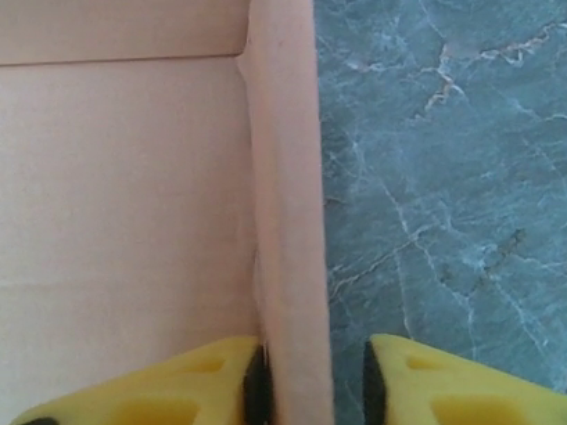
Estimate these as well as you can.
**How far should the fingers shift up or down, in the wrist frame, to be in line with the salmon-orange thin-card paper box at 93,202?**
up by 21 mm

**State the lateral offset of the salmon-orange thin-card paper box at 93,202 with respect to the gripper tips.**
left by 41 mm

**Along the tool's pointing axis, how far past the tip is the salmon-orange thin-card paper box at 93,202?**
17 mm

